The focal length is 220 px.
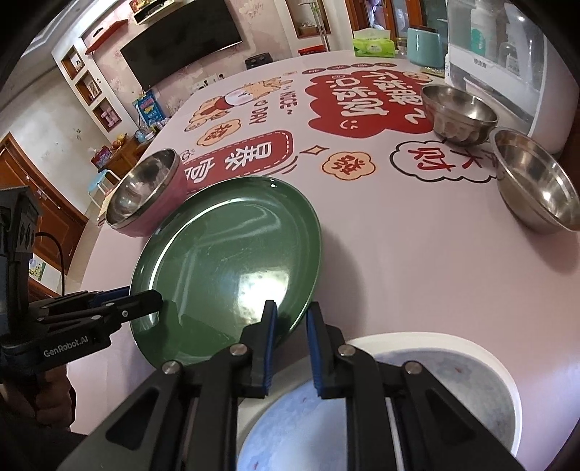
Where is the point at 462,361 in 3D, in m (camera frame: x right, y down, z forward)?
(0.095, 0.062, 0.084)

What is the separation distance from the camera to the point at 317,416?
0.340 feet

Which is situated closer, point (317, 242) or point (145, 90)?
point (317, 242)

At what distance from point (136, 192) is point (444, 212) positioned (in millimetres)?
350

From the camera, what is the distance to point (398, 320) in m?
0.135

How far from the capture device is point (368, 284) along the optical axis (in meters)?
0.154

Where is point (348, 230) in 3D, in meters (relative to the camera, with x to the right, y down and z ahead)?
(0.048, -0.017, 0.181)

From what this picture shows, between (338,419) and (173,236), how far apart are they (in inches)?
8.04

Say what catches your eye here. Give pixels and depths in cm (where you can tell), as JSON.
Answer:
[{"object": "green plate", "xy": [225, 254], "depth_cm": 17.0}, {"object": "white plate", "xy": [435, 348], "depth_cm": 9.8}, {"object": "teal container", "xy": [424, 47]}, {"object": "tissue box", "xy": [373, 45]}]

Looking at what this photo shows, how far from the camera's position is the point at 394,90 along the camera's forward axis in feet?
0.984

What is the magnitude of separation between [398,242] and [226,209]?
14.9 cm

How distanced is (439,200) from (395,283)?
9.8cm

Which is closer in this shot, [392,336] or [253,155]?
[392,336]

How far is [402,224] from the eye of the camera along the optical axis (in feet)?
0.559

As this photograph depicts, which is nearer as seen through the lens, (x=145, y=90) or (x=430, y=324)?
(x=430, y=324)

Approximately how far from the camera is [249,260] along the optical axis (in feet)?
0.529

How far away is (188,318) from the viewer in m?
0.149

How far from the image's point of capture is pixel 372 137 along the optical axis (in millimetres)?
237
